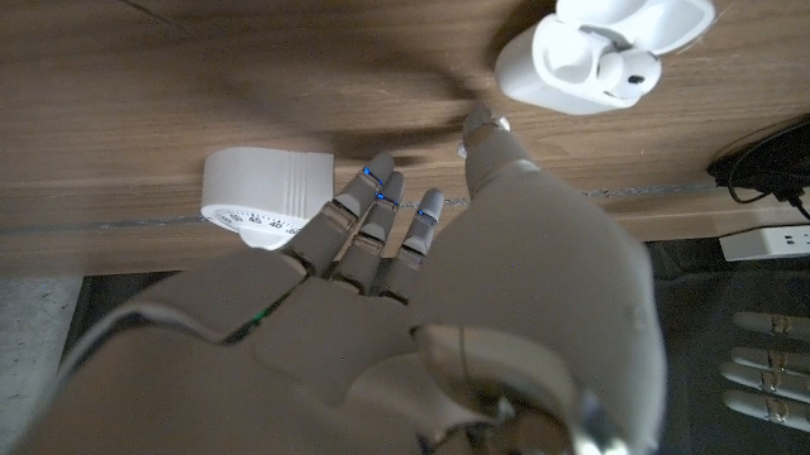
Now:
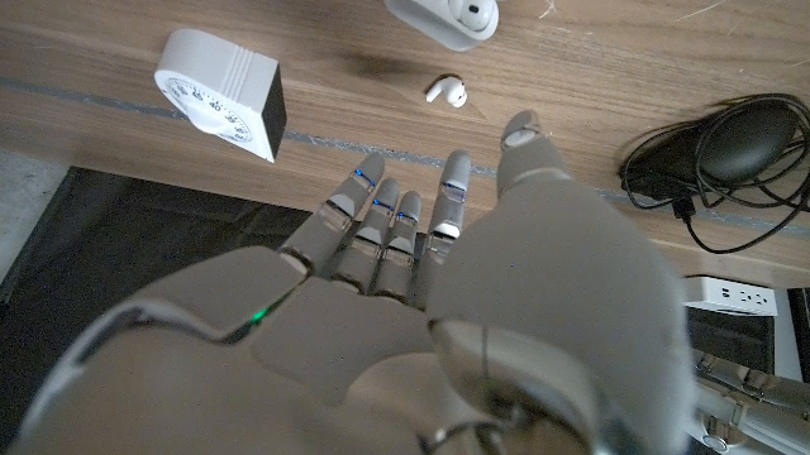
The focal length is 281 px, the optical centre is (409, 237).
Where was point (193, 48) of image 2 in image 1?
[239, 169]
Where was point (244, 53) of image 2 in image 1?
[296, 157]
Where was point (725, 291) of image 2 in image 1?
[788, 238]
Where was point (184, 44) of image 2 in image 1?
[228, 167]
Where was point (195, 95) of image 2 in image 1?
[252, 220]
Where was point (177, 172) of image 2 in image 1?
[201, 259]
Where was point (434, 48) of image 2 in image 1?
[529, 107]
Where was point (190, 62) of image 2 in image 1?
[241, 187]
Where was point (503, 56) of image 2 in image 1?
hidden
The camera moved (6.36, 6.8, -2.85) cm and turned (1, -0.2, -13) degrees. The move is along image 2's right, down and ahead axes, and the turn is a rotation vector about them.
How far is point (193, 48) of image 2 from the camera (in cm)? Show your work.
Same point in image 1: (239, 169)
Lens distortion: small, but non-square pixels can throw off triangulation
Depth by eye ≈ 20.0 cm
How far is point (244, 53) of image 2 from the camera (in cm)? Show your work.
Same point in image 1: (296, 157)
Lens distortion: small, but non-square pixels can throw off triangulation
Depth by eye ≈ 21.0 cm
